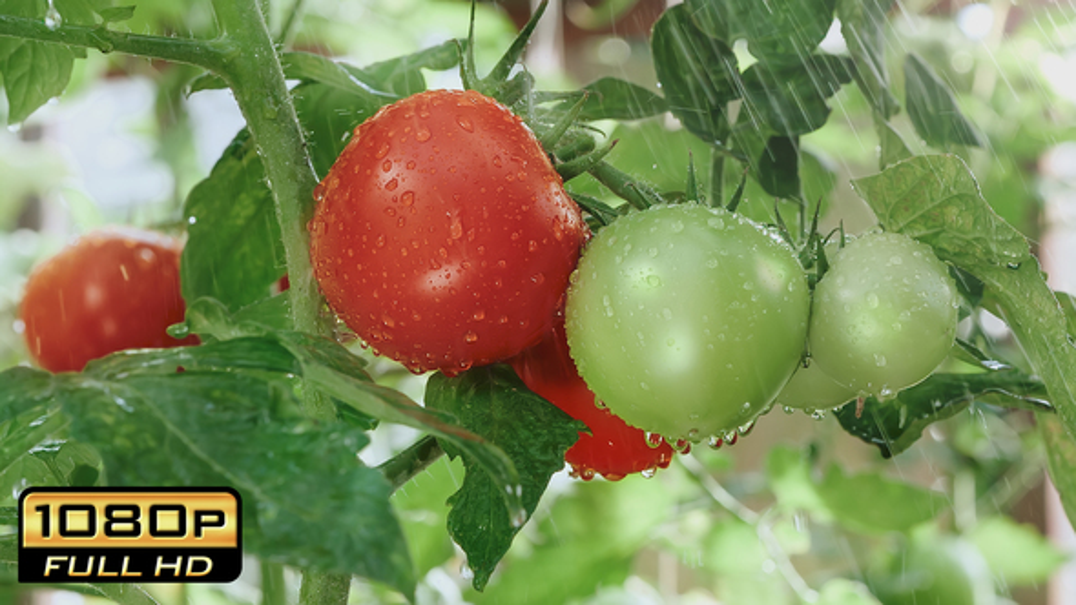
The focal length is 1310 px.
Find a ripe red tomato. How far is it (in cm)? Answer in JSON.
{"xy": [444, 234], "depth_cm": 32.7}
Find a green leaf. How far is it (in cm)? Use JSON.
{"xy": [241, 452], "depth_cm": 27.4}
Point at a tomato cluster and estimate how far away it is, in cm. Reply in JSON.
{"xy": [631, 299], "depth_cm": 32.1}
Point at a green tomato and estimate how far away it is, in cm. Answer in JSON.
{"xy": [686, 319], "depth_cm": 31.7}
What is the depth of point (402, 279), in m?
0.33
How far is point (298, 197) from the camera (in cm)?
35.4
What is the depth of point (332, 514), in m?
0.26
